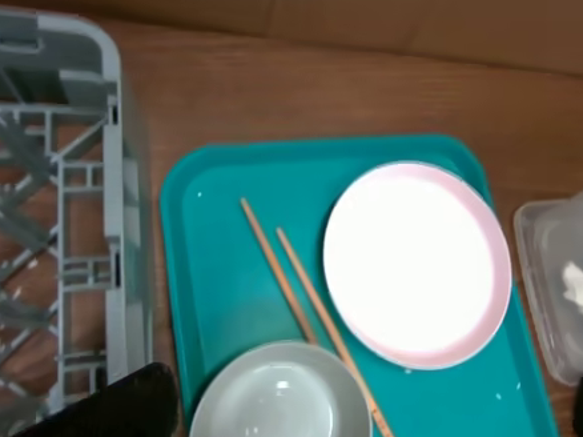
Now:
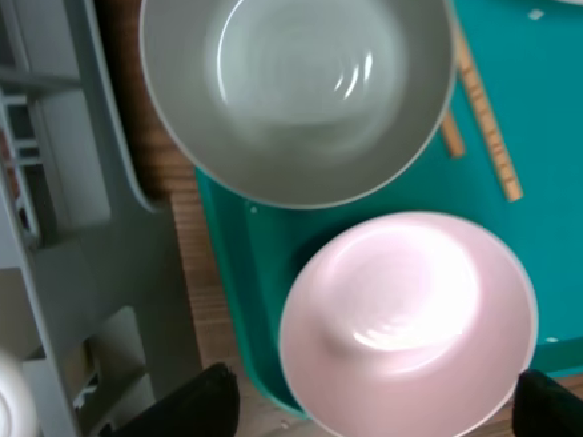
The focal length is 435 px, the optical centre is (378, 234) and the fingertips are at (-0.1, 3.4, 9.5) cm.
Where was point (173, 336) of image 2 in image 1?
out of view
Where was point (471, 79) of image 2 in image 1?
[377, 416]
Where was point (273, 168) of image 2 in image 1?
out of view
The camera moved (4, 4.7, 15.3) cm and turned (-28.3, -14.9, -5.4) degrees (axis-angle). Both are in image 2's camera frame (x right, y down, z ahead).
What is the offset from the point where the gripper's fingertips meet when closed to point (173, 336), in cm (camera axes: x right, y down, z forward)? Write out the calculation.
Match in image 1: out of view, so can't triangulate
Depth by eye ≈ 21.2 cm
Right of the camera = (x - centre x) * depth / focal length = (173 - 378) * 21.2 / 435 = -10.0 cm
Down from the camera = (y - centre y) * depth / focal length = (336 - 234) * 21.2 / 435 = 5.0 cm
Offset = (right, down, depth) - fingertips = (-10.0, 5.0, 21.2) - (-0.1, 3.4, 9.5) = (-9.9, 1.6, 11.7) cm
If I closed now, would that point be between the fingertips? no
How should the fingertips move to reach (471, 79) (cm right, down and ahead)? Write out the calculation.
Match in image 1: (377, 416)
Lens distortion: small
Corrected for the turn = (377, 416) rotated by (28.3, 14.9, 5.4) degrees = (484, 197)
Disparity in y = 197 - 79 = 118 px
Pixels from centre = 197 - 234 = -37 px
Depth = (focal length * move down - pixels from centre * move ahead) / disparity = (435 * 4.7 - (-37) * 15.3) / 118 = (2044.5 - (-566.1)) / 118 = 2610.6 / 118 = 22.1 cm
Right of the camera = (x - centre x) * depth / focal length = (471 - 378) * 22.1 / 435 = 4.7 cm
Down from the camera = (y - centre y) * depth / focal length = (79 - 234) * 22.1 / 435 = -7.9 cm
Offset = (right, down, depth) - fingertips = (4.7, -7.9, 22.1) - (-0.1, 3.4, 9.5) = (4.8, -11.3, 12.6) cm
If I closed now, would that point be between the fingertips? no
